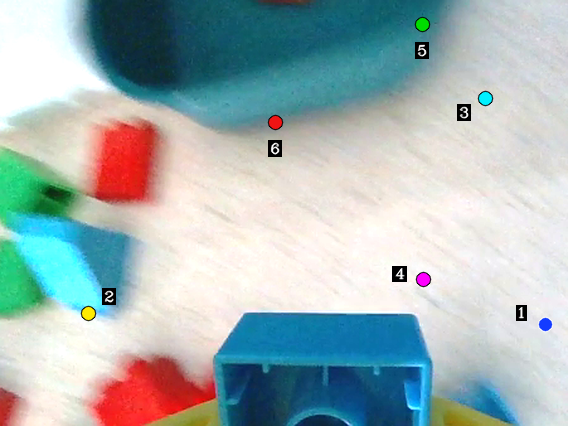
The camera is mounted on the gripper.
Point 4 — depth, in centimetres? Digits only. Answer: 21.5
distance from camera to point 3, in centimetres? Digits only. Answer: 22.2
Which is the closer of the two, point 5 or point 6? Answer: point 5
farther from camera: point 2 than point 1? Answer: yep
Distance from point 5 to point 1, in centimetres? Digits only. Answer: 12.9
